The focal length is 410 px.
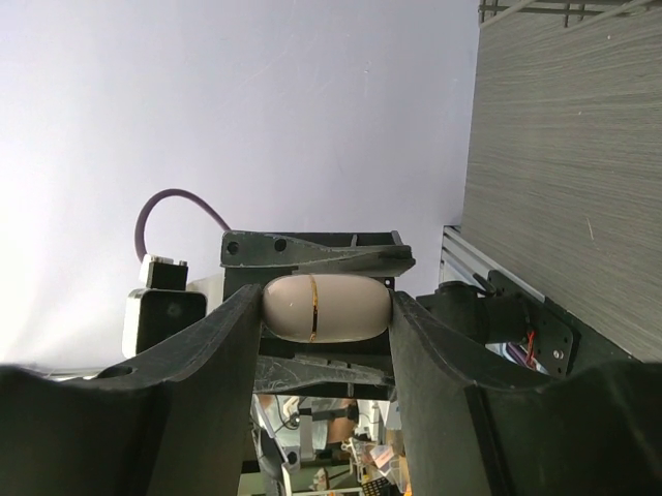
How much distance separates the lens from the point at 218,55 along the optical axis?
0.672 metres

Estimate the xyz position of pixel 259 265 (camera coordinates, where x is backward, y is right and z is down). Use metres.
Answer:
(-0.217, -0.039, 0.009)

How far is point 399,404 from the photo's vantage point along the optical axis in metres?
0.120

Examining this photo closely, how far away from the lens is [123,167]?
709 millimetres

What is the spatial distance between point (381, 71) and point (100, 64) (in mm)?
467

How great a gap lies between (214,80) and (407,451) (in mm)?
702

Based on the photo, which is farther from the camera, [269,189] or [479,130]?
[269,189]

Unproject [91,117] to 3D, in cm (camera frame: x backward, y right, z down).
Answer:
(-67.7, -40.7, -22.0)

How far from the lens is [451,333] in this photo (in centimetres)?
9.7

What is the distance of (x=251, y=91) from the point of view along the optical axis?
696 mm

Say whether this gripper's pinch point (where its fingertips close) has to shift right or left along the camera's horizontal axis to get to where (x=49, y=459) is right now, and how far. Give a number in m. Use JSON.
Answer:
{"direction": "left", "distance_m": 0.027}

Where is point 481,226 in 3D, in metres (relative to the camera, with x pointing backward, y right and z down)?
(-0.662, 0.244, -0.034)

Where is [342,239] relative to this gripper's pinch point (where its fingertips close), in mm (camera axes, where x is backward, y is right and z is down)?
(-85, 9, -23)

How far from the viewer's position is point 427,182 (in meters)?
0.781

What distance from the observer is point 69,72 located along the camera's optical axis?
0.653 m

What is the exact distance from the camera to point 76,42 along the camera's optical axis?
64.1 cm

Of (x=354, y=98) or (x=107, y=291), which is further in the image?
(x=107, y=291)

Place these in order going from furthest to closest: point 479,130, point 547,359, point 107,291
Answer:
1. point 107,291
2. point 479,130
3. point 547,359

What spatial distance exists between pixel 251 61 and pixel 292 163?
184 millimetres

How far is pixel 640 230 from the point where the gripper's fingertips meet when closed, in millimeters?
349

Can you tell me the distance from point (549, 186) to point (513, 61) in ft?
0.636

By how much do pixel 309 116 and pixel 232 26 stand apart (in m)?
0.190

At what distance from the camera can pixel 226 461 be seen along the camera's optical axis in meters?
0.095

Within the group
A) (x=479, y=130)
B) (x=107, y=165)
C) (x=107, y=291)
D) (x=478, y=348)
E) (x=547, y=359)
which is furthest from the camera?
(x=107, y=291)

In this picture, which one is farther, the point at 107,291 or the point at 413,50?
the point at 107,291

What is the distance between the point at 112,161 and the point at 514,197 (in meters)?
0.659

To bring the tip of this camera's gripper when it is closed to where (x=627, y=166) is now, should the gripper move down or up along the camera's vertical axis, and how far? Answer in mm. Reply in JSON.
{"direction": "up", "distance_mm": 92}
